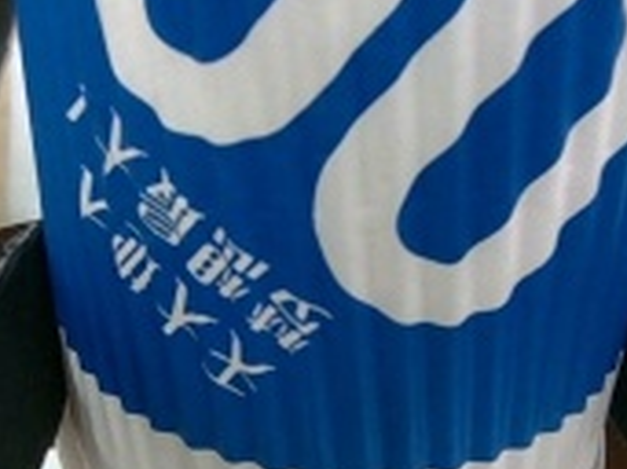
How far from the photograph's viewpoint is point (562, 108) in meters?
0.071

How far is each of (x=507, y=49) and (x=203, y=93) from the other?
0.025m

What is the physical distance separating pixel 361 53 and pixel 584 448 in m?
0.057

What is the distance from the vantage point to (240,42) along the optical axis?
6.7 cm

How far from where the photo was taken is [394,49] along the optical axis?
0.066 m

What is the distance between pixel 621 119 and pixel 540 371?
0.087 feet

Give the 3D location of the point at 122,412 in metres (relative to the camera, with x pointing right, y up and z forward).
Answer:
(-0.022, -0.020, 0.088)

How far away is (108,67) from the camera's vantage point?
2.82 inches

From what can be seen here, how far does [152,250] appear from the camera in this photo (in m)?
0.077

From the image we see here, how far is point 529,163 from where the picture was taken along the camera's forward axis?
72 millimetres

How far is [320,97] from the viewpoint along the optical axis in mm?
68

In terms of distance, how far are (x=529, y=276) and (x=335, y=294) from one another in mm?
19

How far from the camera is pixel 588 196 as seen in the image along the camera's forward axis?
0.077m

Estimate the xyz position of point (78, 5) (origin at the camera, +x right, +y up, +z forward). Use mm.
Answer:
(-21, 20, 71)

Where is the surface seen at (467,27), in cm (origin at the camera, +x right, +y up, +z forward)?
(1.2, 1.6, 6.6)

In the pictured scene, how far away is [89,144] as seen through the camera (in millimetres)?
76

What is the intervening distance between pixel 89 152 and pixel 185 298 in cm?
1.7

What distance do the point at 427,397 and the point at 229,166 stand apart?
0.031 m
